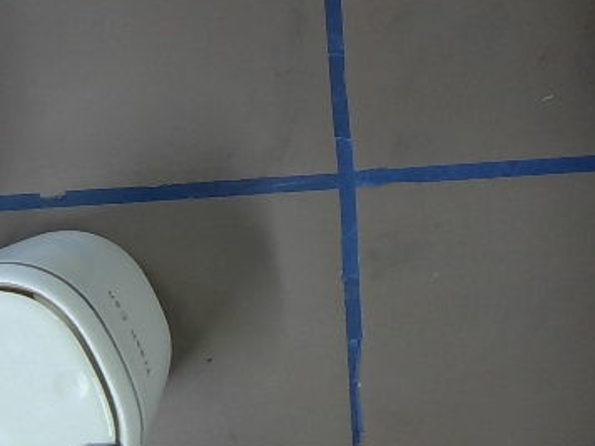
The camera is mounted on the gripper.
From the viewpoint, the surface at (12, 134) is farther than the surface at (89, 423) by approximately 4.4 in.
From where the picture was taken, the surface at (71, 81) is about 18.4 in away.
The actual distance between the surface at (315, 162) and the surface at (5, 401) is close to 8.6 in.
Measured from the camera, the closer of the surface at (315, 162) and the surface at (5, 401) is the surface at (5, 401).
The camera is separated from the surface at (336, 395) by 19.7 in.
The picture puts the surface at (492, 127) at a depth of 18.4 in.
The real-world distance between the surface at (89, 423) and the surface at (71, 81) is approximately 8.3 in.
